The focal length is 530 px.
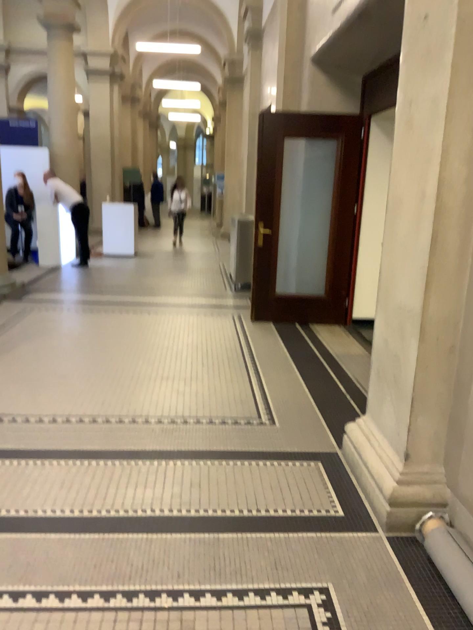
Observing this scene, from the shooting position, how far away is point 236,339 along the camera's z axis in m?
4.59

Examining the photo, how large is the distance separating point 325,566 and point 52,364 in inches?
107

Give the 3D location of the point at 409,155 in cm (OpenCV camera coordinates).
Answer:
(75, -66, 229)

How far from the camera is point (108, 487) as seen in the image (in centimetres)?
258

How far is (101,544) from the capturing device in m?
2.16

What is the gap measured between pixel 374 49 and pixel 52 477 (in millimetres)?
4024

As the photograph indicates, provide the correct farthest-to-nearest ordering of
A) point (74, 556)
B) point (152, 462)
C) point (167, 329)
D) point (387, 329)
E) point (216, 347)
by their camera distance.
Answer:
point (167, 329) > point (216, 347) > point (152, 462) > point (387, 329) > point (74, 556)

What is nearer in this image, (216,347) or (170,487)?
(170,487)

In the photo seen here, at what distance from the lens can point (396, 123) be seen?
2404 millimetres

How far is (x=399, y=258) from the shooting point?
2410mm

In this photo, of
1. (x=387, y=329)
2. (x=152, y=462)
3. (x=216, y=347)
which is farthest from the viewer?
(x=216, y=347)

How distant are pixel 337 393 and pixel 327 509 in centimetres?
132

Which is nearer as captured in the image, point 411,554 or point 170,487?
point 411,554

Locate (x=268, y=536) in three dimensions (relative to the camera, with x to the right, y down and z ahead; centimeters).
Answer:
(14, 98, 226)

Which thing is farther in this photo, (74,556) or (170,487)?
(170,487)

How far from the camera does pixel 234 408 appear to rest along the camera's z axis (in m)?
3.43

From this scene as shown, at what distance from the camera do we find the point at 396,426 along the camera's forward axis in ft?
8.00

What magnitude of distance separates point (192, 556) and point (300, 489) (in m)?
0.68

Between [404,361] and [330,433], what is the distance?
102cm

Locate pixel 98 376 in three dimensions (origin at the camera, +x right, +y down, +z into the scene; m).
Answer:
(-1.01, 0.50, 3.88)

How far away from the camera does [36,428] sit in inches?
124

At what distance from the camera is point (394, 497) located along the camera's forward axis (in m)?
2.32

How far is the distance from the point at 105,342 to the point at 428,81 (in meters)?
3.21
